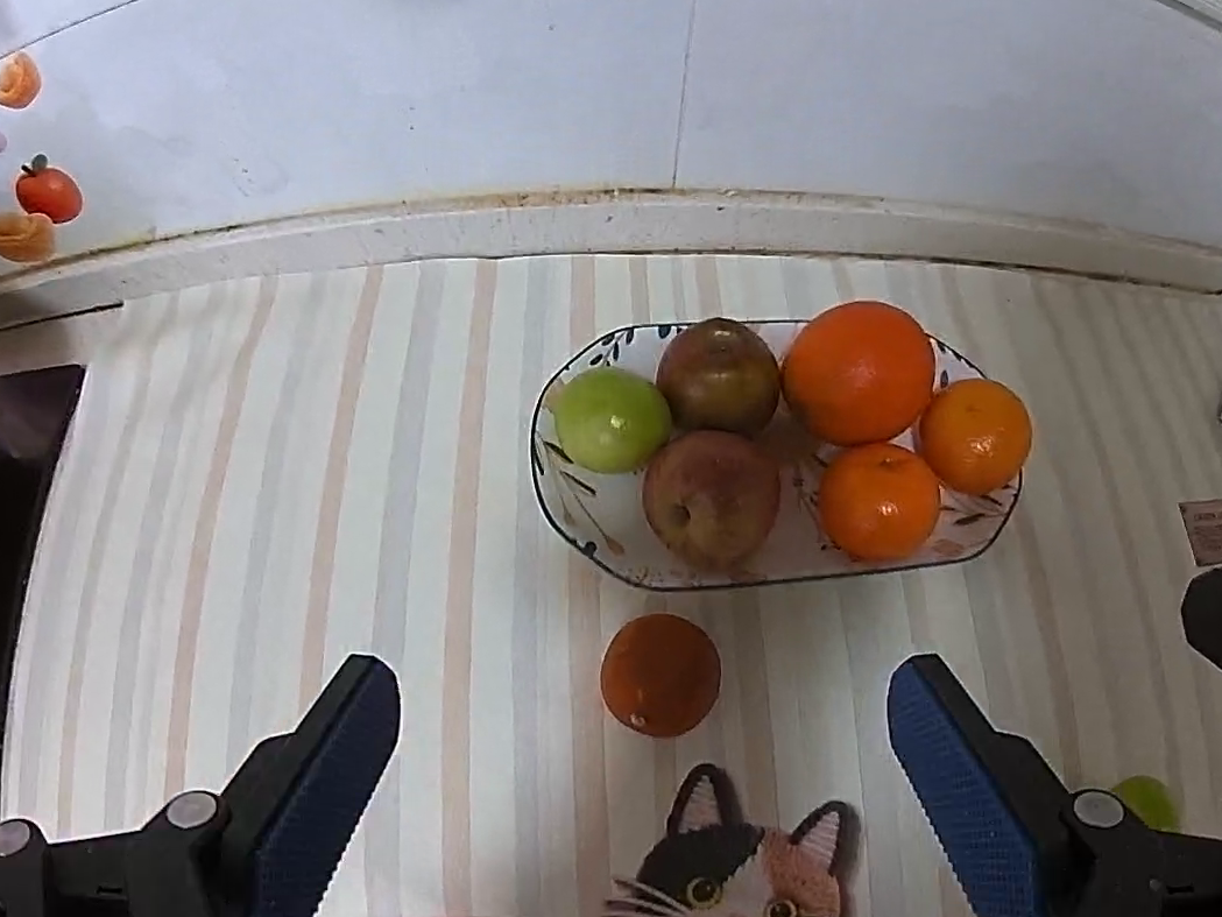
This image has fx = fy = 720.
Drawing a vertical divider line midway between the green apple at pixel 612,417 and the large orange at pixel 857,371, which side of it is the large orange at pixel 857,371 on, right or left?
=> right
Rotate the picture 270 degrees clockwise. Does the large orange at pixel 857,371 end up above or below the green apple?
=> above
